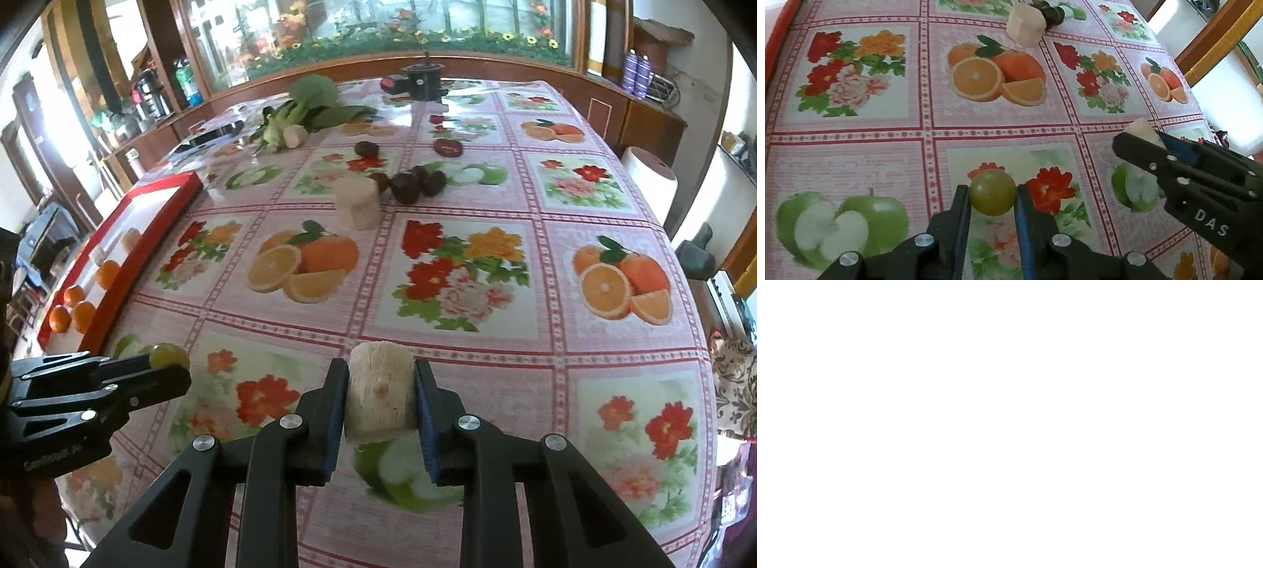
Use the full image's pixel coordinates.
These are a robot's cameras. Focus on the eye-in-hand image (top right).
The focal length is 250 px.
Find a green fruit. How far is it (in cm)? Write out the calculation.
Location: (991, 192)
Edges: (969, 192), (1015, 192)
Size in pixels = 1015 - 969 = 46 px
Physical size ≈ 2.1 cm
Depth = focal length × physical size / size in pixels = 250 × 2.1 / 46 = 11.4 cm
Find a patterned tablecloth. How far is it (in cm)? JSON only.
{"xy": [921, 132], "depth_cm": 16.2}
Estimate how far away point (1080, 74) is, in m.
0.243
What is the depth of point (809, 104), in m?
0.145
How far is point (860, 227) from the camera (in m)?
0.121
